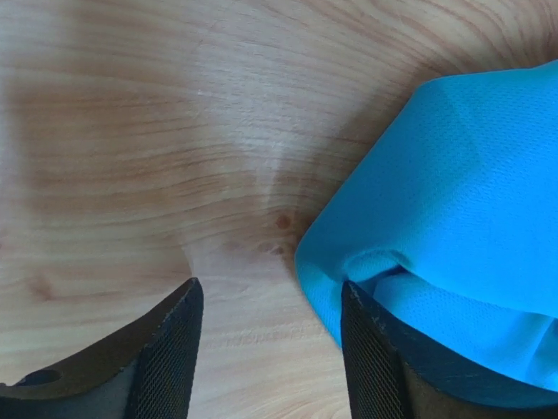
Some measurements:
- Looking at this photo, what's the depth of the teal cloth at x=539, y=207 in meters?
- 0.149 metres.
- Depth reading at the surface at x=486, y=341 in meters?
- 0.174 metres.
- Assess if the surface at x=183, y=33 is at a larger distance from the camera than the surface at x=241, y=229. Answer yes or no.
- No.
- What distance is there between the surface at x=525, y=217 and the teal cloth at x=539, y=207 in meters?
- 0.006 metres.
- Camera-to-surface at x=432, y=377 range in meters?
- 0.074 metres.
- Say how far the surface at x=432, y=377 is from the surface at x=183, y=33. Report lengths in meters.
- 0.101 metres.
- What's the distance from my viewpoint to the surface at x=122, y=242 in meters?
- 0.140 metres.
